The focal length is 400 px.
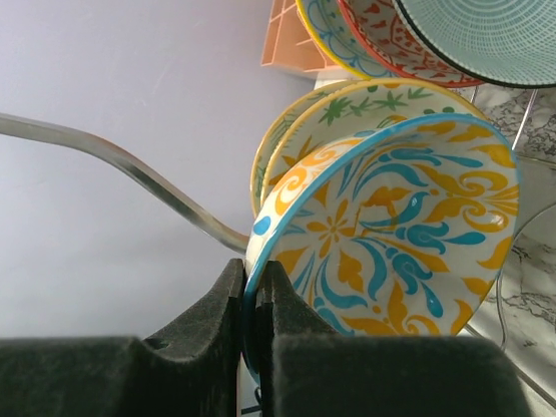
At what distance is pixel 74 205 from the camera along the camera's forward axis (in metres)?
0.631

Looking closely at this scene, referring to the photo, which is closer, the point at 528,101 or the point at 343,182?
the point at 343,182

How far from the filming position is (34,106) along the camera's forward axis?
22.70 inches

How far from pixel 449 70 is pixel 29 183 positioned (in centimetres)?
62.9

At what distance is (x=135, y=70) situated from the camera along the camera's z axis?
1.945 ft

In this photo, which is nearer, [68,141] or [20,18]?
[68,141]

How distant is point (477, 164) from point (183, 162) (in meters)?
0.546

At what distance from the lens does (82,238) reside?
648 millimetres

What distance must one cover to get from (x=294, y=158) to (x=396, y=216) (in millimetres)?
56

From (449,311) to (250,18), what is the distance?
55.4 cm

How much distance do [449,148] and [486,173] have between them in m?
0.021

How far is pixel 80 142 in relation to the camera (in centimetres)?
24.5

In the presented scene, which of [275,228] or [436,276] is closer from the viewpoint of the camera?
[275,228]

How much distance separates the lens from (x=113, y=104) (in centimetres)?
60.0

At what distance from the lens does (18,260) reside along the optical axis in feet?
2.086

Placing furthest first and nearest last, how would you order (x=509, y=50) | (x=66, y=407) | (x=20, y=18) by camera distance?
(x=20, y=18) > (x=509, y=50) > (x=66, y=407)

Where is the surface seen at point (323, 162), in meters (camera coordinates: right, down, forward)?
(0.014, -0.014, 0.121)

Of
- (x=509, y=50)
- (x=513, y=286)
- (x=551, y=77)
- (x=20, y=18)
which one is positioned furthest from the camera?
(x=20, y=18)

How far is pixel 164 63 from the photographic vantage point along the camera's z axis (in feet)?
1.966

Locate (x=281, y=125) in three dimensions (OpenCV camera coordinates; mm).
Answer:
(2, -46, 222)

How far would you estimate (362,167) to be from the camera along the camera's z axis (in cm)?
16.4

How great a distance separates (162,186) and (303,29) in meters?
0.350

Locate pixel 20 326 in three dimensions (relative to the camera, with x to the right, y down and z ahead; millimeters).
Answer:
(-449, 205, 669)
